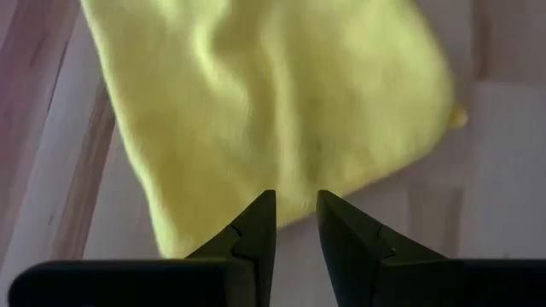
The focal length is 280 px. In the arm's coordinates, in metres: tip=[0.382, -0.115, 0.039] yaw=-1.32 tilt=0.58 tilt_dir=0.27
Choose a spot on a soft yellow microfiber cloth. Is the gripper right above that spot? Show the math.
Soft yellow microfiber cloth: at (283, 95)
Going straight down, the gripper lands at: (296, 208)
Gap right in the image ≈ -0.006 m
Gap up in the image ≈ 0.061 m
Image right, in the arm's axes = (cos(yaw), sin(yaw)) = (cos(-1.32), sin(-1.32)) = (0.248, -0.969)
Image up, in the arm's axes = (-sin(yaw), cos(yaw)) = (0.969, 0.248)
Move = gap right × image right + gap up × image up = -0.006 × (0.248, -0.969) + 0.061 × (0.969, 0.248) = (0.058, 0.021) m
Goal = tip + move = (0.382, -0.115) + (0.058, 0.021) = (0.440, -0.094) m
Length of the move = √(0.058² + 0.021²) = 0.062 m
Lined up (within 0.02 m)? 0.062 ≥ 0.02, so no
